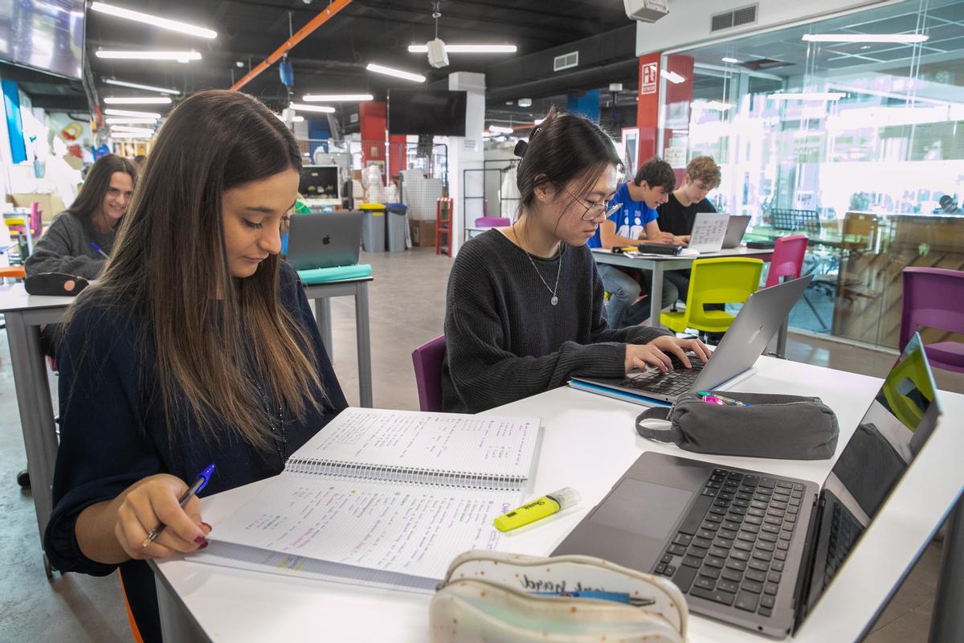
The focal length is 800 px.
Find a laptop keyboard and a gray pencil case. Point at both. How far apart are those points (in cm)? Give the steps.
Laptop keyboard: pixel (736, 542), depth ≈ 70.6 cm
Gray pencil case: pixel (746, 426), depth ≈ 91.9 cm
Gap across the image ≈ 10.9 cm
Depth gap = 91.9 − 70.6 = 21.3 cm
Distance = √(gap across the image² + depth gap²) = √(10.9² + 21.3²) = 23.9 cm
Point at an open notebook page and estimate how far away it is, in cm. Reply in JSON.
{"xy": [369, 522], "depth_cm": 73.6}
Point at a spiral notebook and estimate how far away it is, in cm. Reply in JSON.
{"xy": [382, 497], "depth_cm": 78.7}
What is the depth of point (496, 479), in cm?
81.5
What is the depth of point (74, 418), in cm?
79.5
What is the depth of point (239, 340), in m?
0.95
